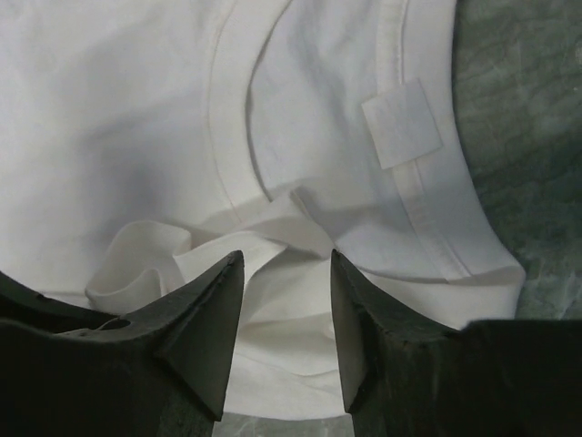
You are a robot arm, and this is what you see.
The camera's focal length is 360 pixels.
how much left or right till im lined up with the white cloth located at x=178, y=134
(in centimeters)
6.1 cm to the left
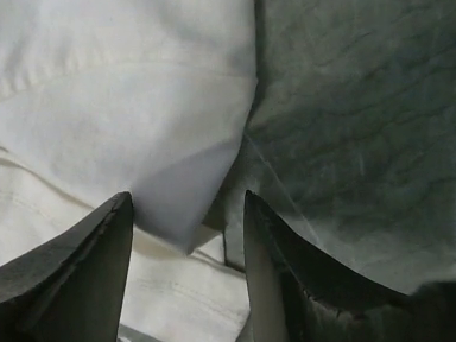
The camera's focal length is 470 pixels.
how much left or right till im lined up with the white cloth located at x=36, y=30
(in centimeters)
4.9 cm to the left
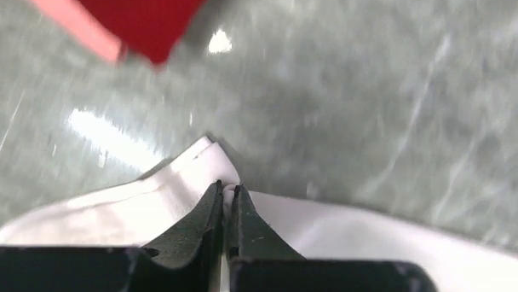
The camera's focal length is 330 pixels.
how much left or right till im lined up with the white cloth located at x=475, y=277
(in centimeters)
12.7 cm to the right
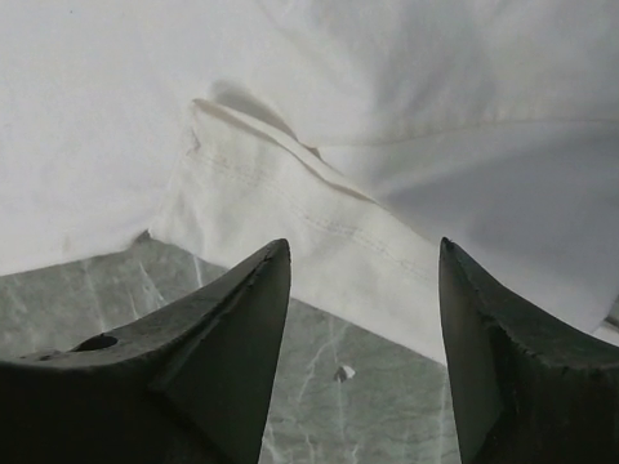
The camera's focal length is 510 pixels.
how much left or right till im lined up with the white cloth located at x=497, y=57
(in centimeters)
4.1 cm to the right
